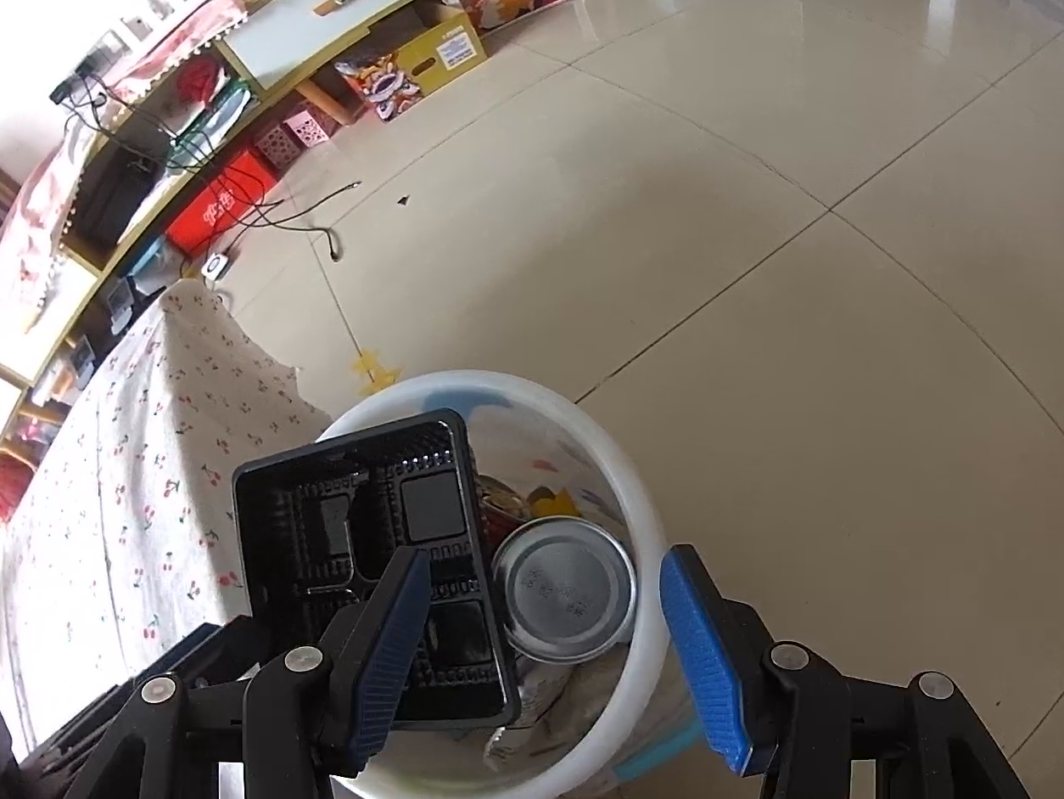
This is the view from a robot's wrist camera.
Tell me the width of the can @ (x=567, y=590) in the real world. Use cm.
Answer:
4.7 cm
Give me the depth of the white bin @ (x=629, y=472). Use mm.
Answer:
184 mm
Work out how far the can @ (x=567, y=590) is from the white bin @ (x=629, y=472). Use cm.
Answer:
4.7 cm
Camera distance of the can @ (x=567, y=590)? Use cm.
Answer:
17.3 cm
